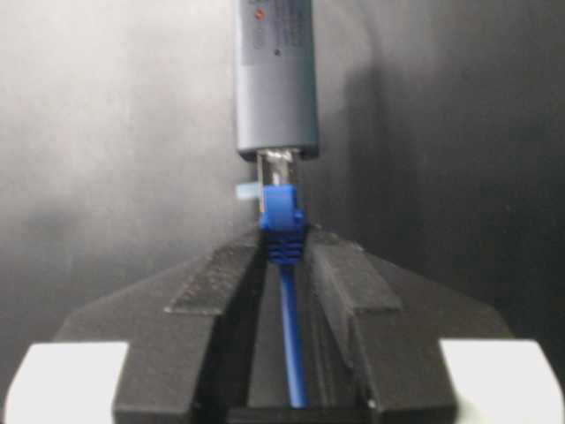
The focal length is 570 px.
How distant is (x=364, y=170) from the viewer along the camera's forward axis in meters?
0.23

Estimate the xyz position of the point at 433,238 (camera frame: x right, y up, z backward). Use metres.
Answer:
(0.059, -0.007, -0.220)

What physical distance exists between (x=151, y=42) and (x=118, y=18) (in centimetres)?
2.1

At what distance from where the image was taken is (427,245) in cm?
21.9

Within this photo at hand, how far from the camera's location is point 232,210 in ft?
0.76

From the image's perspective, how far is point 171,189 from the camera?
237mm

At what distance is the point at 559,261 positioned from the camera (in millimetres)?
212

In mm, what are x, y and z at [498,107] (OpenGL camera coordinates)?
(88, 45, -230)

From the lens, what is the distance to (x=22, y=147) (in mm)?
250

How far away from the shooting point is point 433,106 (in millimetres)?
234

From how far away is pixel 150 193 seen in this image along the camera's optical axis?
0.24 metres

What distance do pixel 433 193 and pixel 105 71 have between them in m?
0.15

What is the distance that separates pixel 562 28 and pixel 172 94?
16.6 centimetres

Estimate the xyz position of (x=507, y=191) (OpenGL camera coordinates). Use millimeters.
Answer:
(88, 11, -221)

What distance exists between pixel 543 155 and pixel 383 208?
65 millimetres

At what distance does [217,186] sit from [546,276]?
0.13 meters

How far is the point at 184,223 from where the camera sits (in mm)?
232

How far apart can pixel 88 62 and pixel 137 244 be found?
89 millimetres
